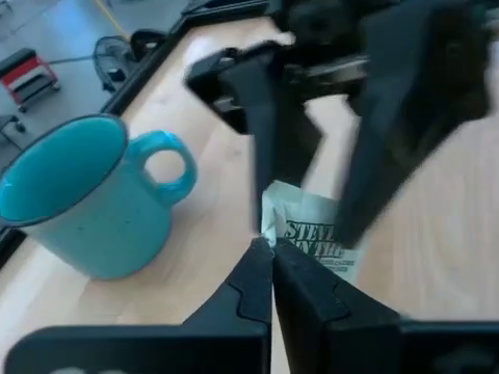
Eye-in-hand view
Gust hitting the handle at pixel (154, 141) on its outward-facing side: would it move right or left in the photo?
Right

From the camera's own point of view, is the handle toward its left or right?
Left

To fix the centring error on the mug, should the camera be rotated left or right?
Left

